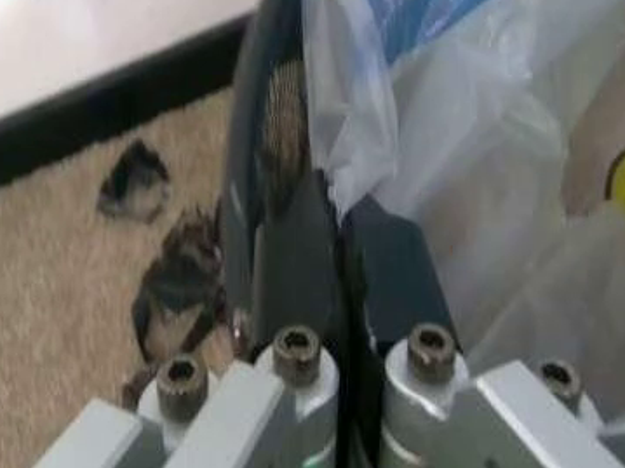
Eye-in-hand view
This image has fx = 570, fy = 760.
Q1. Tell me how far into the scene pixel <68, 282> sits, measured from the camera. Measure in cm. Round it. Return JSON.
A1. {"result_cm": 43}

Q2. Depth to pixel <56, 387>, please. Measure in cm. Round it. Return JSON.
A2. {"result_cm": 39}

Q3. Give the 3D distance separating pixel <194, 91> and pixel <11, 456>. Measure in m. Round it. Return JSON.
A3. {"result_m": 0.26}

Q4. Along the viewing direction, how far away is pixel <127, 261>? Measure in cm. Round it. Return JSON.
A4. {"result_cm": 43}

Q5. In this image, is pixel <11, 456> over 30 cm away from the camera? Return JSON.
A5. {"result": true}

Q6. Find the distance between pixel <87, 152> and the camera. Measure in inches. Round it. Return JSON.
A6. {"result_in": 19}

